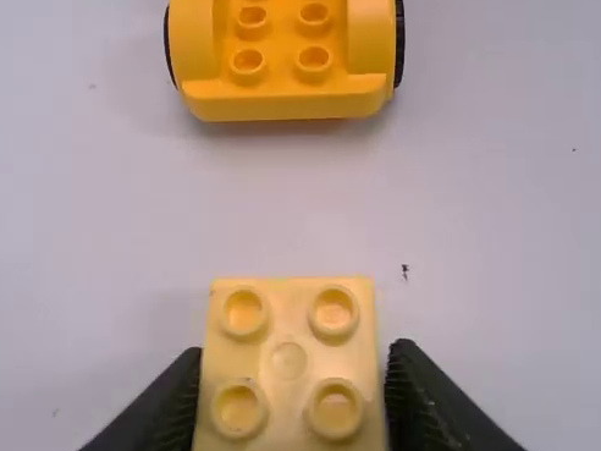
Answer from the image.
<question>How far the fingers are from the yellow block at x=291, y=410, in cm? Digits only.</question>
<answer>1.5</answer>
